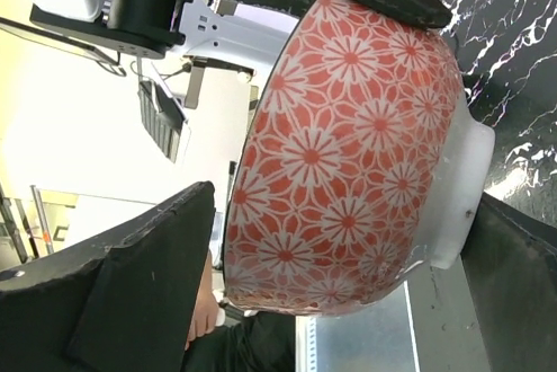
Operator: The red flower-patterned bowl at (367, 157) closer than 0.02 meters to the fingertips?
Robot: No.
